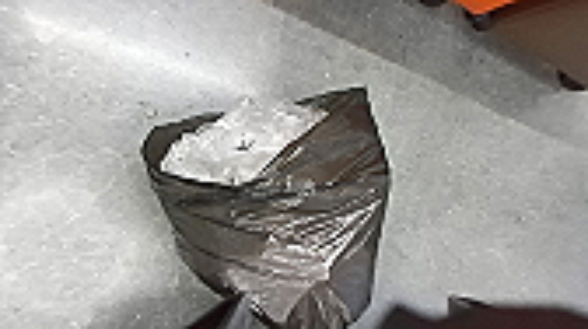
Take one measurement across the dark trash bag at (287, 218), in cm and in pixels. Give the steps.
Physical size ~ 25.8 cm
Endpoints: (177, 238), (387, 201)
Size in pixels = sqrt((387 - 177)**2 + (238 - 201)**2) = 213 px
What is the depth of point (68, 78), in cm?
44.5
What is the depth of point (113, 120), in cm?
47.1
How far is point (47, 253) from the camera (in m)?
0.443
